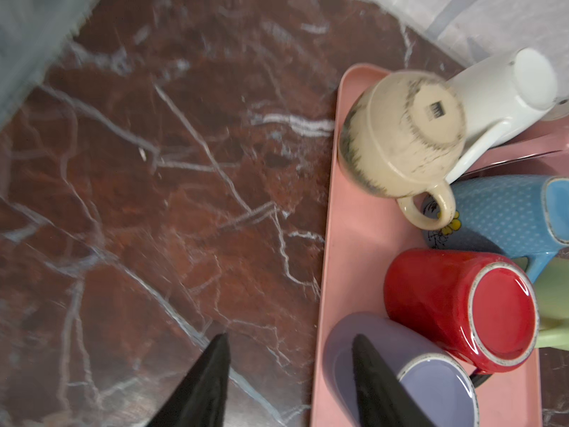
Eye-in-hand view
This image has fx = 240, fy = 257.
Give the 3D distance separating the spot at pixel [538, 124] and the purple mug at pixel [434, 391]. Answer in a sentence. Measured in 3D, the distance from the spot at pixel [538, 124] to the purple mug at pixel [434, 391] is 23.5cm.
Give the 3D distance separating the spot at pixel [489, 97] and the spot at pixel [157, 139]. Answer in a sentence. Measured in 3D, the distance from the spot at pixel [489, 97] to the spot at pixel [157, 139] is 28.8cm.
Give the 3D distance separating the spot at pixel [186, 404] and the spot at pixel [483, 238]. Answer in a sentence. Measured in 3D, the distance from the spot at pixel [186, 404] to the spot at pixel [483, 238] is 24.9cm.
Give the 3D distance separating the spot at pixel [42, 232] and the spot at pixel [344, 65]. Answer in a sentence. Measured in 3D, the distance from the spot at pixel [42, 232] to the spot at pixel [344, 65] is 32.3cm.
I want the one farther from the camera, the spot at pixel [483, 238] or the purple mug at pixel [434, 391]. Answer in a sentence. Depth comparison of the spot at pixel [483, 238] and the purple mug at pixel [434, 391]: the farther is the spot at pixel [483, 238].
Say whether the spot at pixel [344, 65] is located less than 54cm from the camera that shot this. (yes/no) Yes
